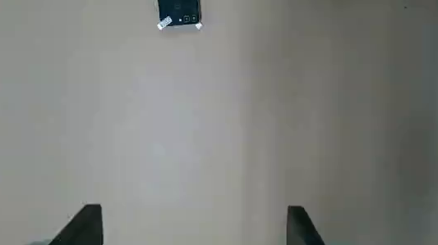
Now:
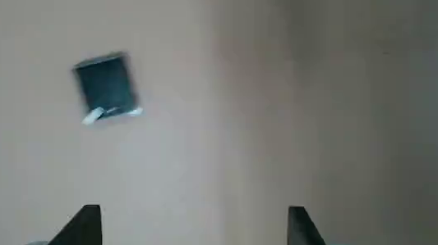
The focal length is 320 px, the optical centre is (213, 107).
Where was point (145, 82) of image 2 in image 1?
[209, 2]
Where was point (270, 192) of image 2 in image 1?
[293, 109]
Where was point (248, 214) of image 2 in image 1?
[272, 124]
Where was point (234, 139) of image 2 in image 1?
[272, 61]
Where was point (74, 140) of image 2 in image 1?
[143, 41]
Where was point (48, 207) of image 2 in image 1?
[111, 94]
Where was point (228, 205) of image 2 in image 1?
[257, 114]
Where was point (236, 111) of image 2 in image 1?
[277, 38]
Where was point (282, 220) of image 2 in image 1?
[298, 134]
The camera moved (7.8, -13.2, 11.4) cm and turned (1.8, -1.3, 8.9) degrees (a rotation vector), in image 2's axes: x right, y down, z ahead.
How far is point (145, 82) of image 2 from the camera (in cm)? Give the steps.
Match in image 1: (209, 2)
Lens distortion: small
Corrected for the turn = (209, 2) rotated by (-1.8, 1.3, -8.9) degrees = (201, 14)
Disparity in y = 14 - 82 = -68 px
Pixels from centre = 14 - 107 = -93 px
Depth = (focal length * move down - pixels from centre * move ahead) / disparity = (320 * (-13.2) - (-93) * 11.4) / (-68) = (-4224 - (-1060.2)) / (-68) = -3163.8 / (-68) = 46.5 cm
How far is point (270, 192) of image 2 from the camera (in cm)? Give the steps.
Match in image 1: (293, 109)
Lens distortion: small
Corrected for the turn = (293, 109) rotated by (-1.8, 1.3, -8.9) degrees = (301, 106)
Disparity in y = 106 - 192 = -86 px
Pixels from centre = 106 - 107 = -1 px
Depth = (focal length * move down - pixels from centre * move ahead) / disparity = (320 * (-13.2) - (-1) * 11.4) / (-86) = (-4224 - (-11.4)) / (-86) = -4212.6 / (-86) = 49.0 cm
